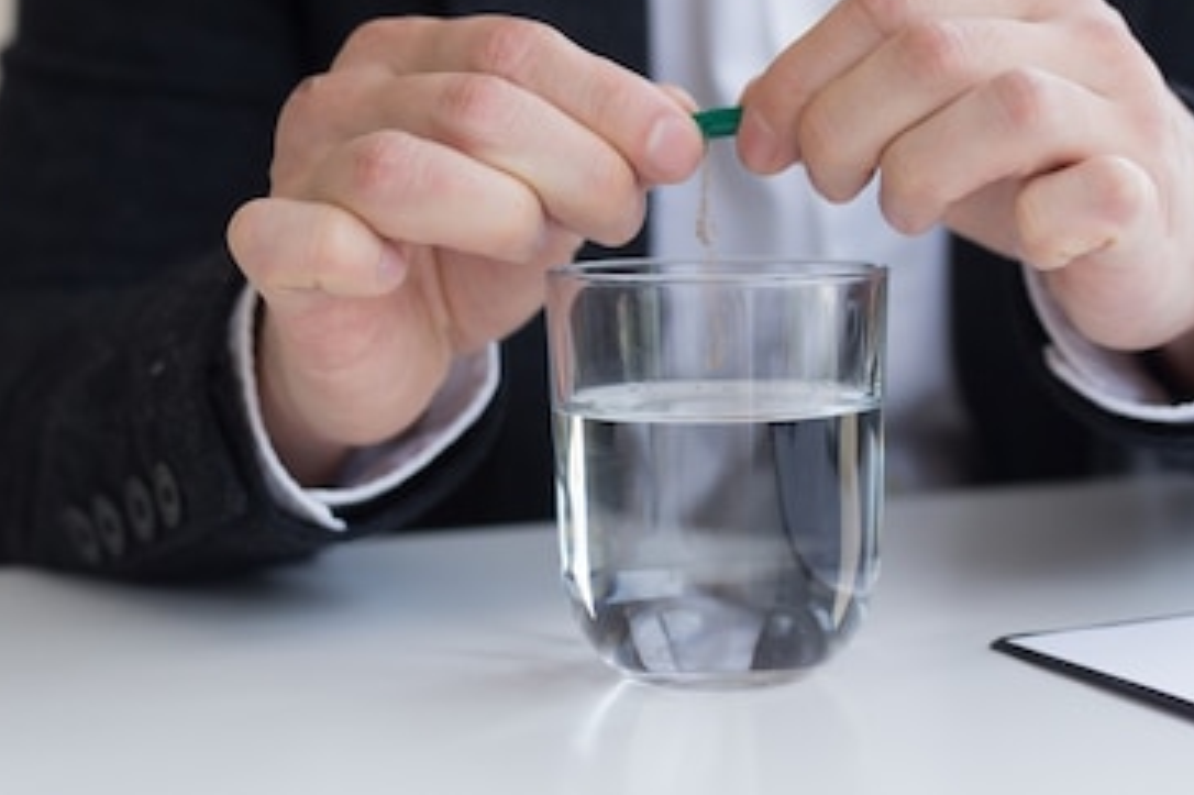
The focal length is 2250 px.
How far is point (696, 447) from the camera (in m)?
0.61
